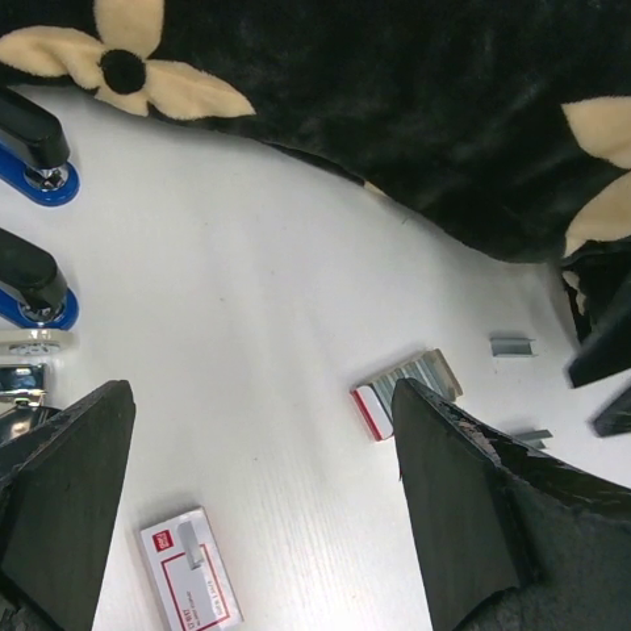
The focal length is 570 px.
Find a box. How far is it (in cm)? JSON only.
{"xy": [180, 548], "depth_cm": 32.5}
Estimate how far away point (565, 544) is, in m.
0.064
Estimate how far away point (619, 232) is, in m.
0.387
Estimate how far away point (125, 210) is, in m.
0.398
